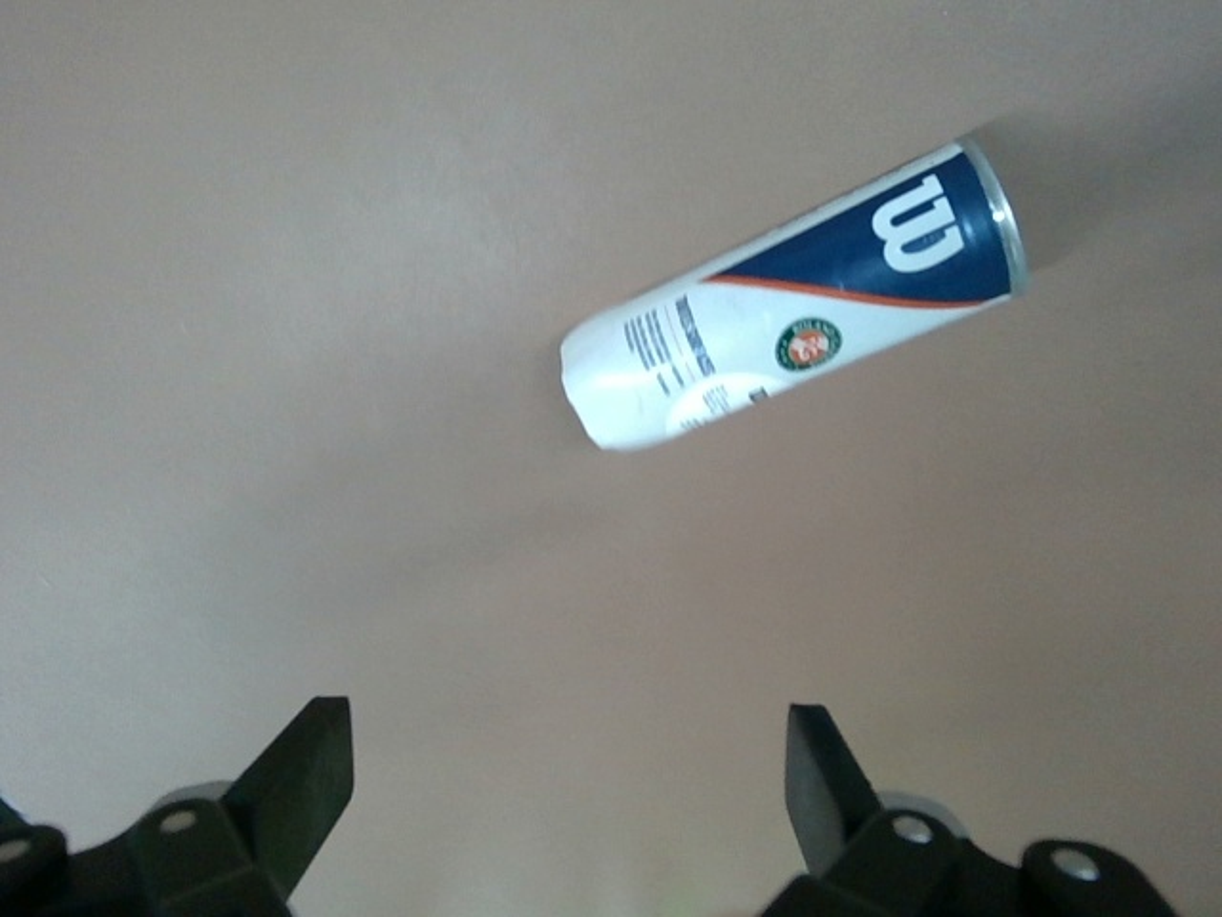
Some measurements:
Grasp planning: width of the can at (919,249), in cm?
around 6.9 cm
